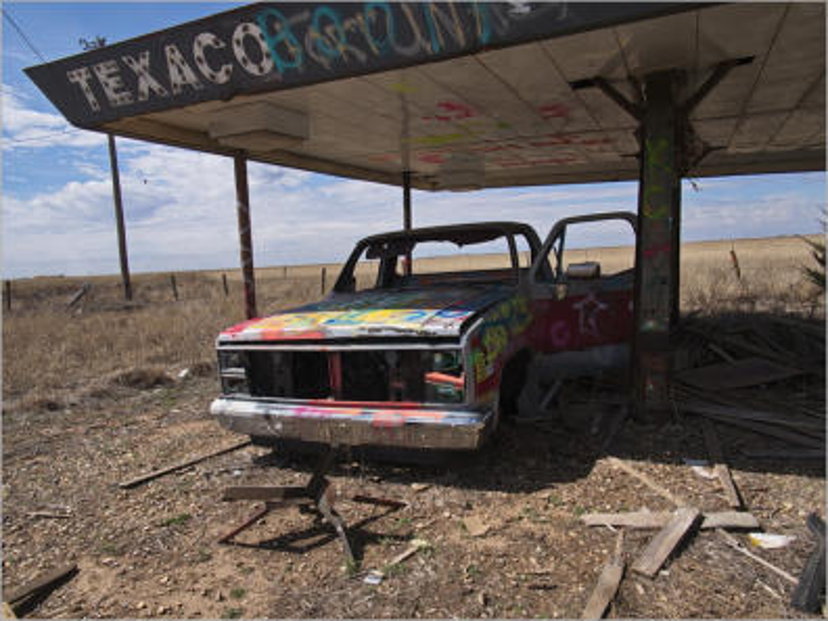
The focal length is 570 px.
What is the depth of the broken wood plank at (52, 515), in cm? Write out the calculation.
Edges: (28, 513), (71, 515)
True size ≈ 23.1 cm
Size in the image = √((71 - 28)² + (515 - 513)²) = 43 px
Distance = focal length × true size / size in the image = 570 × 23.1 / 43 = 306.2 cm
